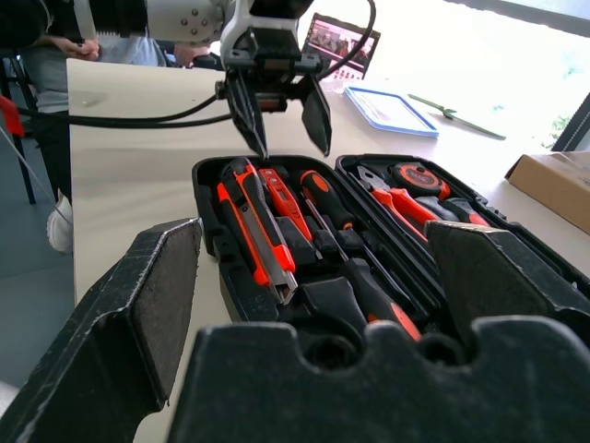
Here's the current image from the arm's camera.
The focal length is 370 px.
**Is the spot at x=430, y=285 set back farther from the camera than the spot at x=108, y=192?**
No.

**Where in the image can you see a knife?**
x=253, y=225

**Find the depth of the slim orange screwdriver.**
I'd say 0.296 m.

